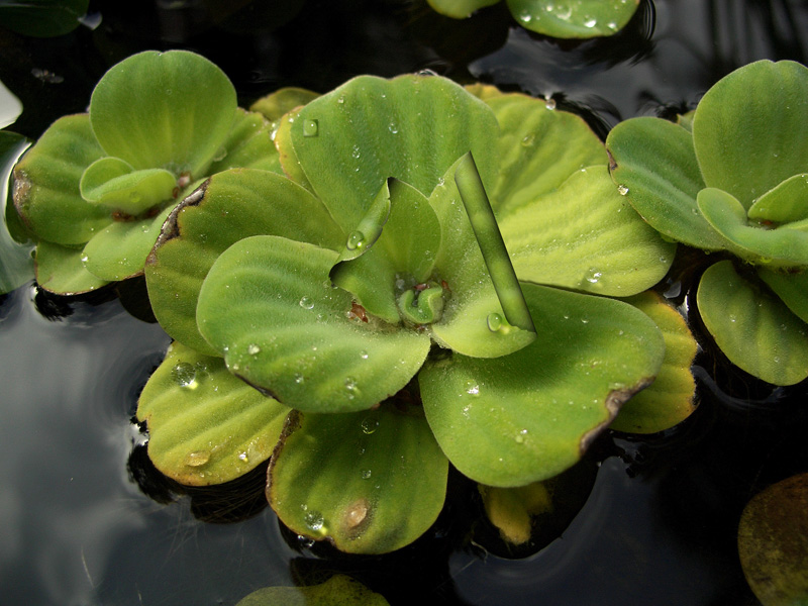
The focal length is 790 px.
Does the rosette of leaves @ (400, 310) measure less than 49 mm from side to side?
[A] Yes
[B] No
[B]
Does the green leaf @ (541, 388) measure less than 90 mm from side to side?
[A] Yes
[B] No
[A]
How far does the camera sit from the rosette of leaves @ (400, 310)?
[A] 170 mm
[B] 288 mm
[A]
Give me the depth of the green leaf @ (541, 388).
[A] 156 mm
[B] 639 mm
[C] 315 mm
[A]
